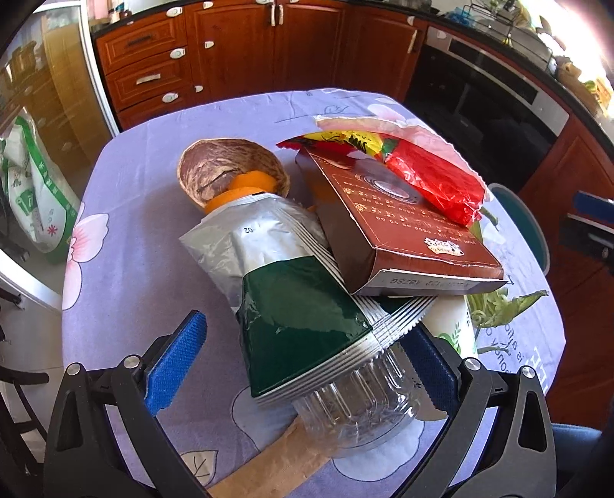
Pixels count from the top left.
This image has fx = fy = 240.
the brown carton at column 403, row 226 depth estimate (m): 0.101
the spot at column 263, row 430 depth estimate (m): 0.124
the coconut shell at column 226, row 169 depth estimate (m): 0.226
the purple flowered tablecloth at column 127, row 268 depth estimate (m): 0.175
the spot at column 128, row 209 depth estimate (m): 0.210
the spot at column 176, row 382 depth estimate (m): 0.074
